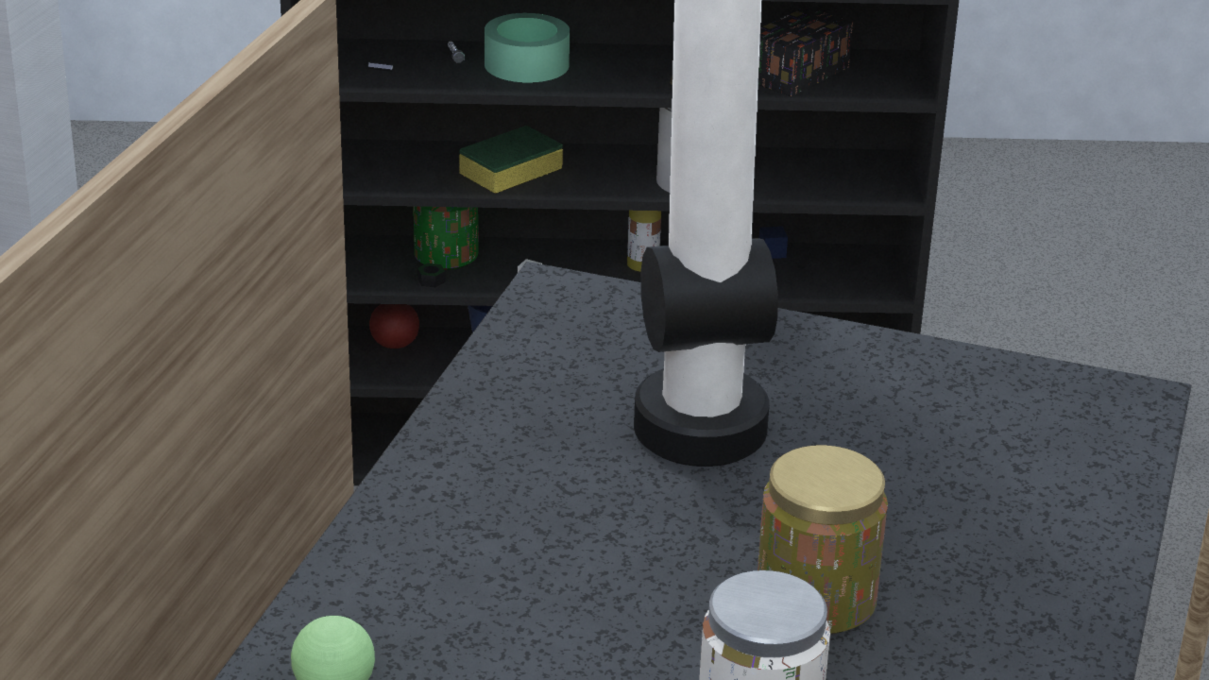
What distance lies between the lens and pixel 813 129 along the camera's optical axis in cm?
298.3

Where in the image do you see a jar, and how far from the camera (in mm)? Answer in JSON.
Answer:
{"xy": [826, 528], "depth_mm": 1561}

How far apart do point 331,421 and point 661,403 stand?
1.636 ft

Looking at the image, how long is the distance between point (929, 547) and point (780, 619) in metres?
0.30

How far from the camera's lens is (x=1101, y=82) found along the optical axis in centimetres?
400.6

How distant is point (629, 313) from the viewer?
2.00 m

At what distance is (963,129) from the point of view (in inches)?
159.48

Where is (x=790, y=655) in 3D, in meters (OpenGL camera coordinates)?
(0.118, -0.201, -1.429)

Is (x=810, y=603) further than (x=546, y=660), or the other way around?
(x=546, y=660)

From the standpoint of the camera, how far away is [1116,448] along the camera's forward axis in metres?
1.83

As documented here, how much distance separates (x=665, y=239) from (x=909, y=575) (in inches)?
56.36

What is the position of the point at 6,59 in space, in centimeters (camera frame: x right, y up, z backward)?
(-81.7, 38.4, -307.4)

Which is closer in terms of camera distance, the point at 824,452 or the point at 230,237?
the point at 824,452

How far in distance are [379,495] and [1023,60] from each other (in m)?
2.49

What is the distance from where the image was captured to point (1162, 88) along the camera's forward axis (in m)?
4.01

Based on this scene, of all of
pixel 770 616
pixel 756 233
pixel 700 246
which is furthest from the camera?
pixel 756 233

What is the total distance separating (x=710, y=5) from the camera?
1630 millimetres

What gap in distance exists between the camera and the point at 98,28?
3930 mm
